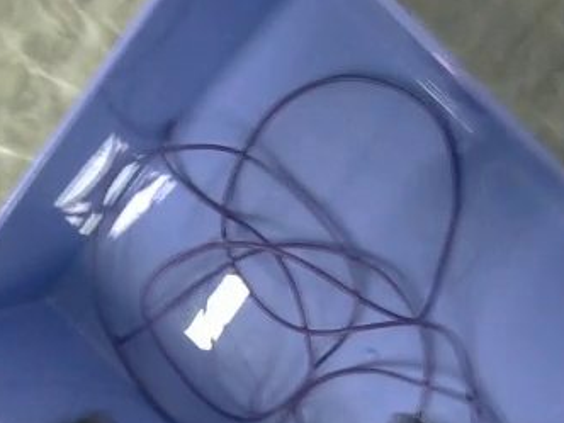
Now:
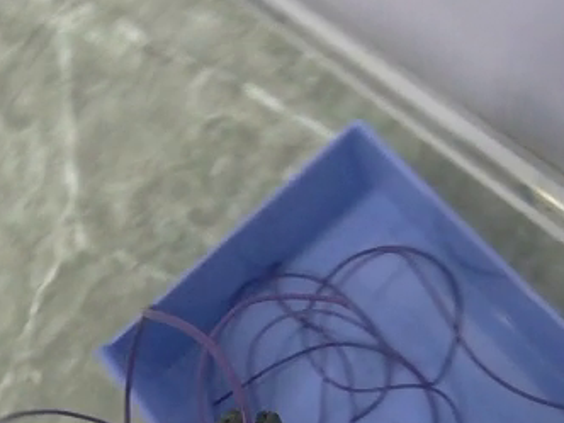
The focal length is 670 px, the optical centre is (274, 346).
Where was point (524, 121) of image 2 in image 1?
out of view
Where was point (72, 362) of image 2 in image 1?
out of view
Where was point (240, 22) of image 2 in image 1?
out of view
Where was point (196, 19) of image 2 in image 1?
out of view
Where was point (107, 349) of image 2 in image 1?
out of view
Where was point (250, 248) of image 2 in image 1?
[112, 125]
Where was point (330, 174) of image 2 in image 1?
out of view
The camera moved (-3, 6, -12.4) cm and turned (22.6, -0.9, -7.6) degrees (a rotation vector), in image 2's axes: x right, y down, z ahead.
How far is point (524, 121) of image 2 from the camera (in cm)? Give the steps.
Same point in image 1: out of view, so can't triangulate
Estimated depth ~ 38.6 cm
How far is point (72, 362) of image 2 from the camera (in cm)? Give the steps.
Same point in image 1: out of view, so can't triangulate
Estimated depth ~ 40.7 cm
